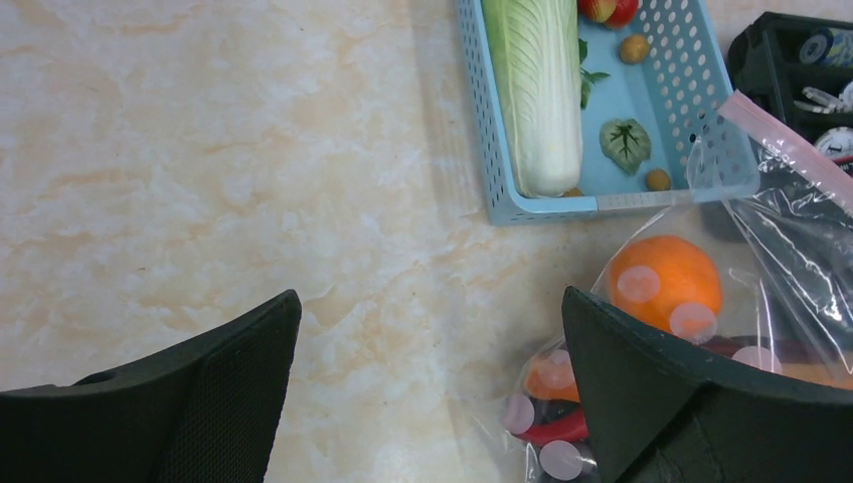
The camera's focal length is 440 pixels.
Operator: Which way is the blue basket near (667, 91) from the gripper, left or right?
Robot: right
Operator: Which way is the bag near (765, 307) from the gripper, left or right?
Robot: right
